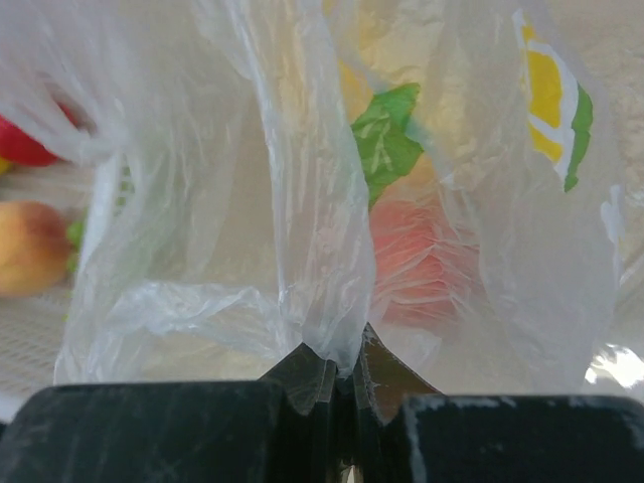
Which lies at the greater depth: pixel (90,194) or pixel (467,47)?
pixel (90,194)
Distance of pixel (295,363) from the lens? Roughly is fine. Spell it out.
ninety-five millimetres
I want to know how far pixel (34,338) is from the camera. Roughly is fine. Spell it out.
three hundred sixty-six millimetres
